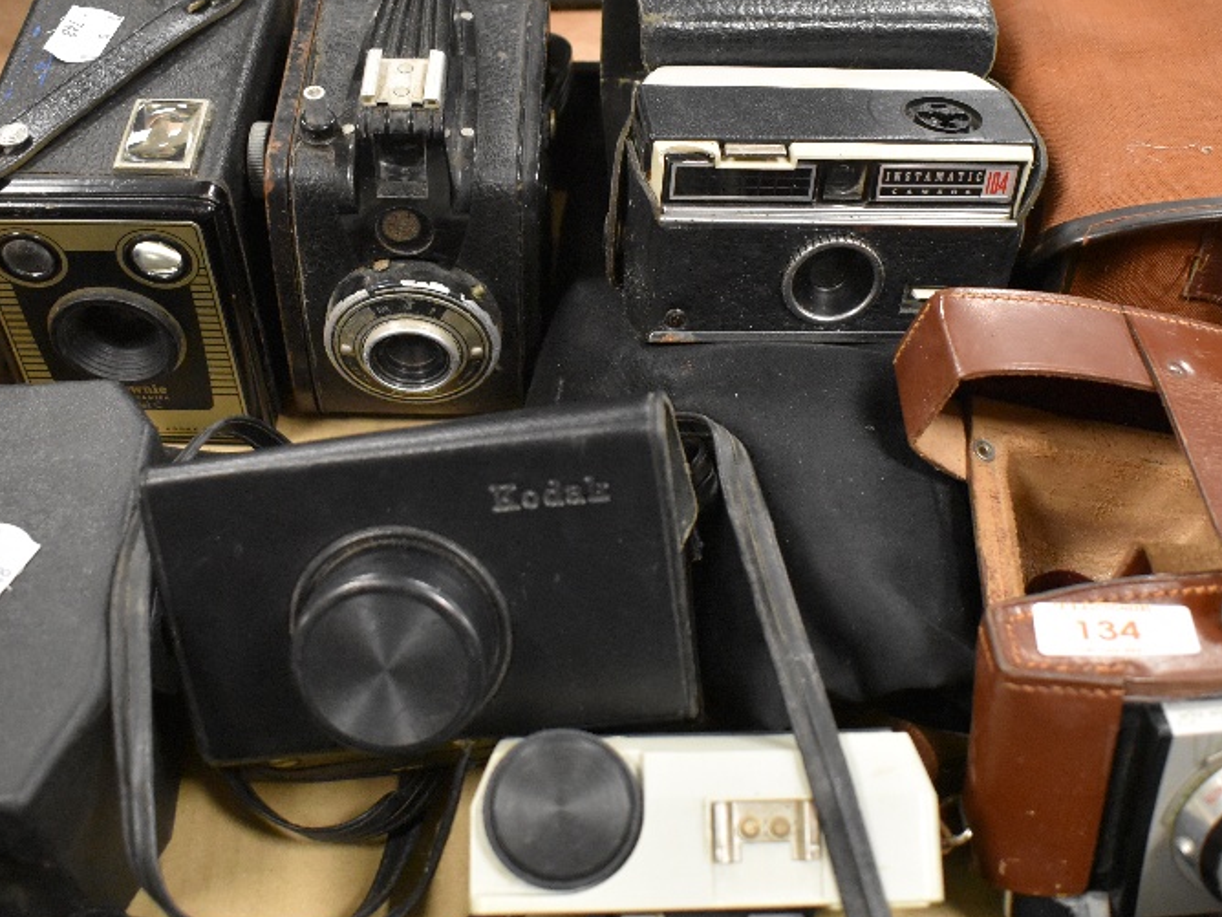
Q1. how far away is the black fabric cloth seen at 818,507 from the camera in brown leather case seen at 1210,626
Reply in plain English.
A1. About 12 cm, straight-line.

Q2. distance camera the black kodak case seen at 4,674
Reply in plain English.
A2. The camera is 61 cm from the black kodak case seen at 4,674.

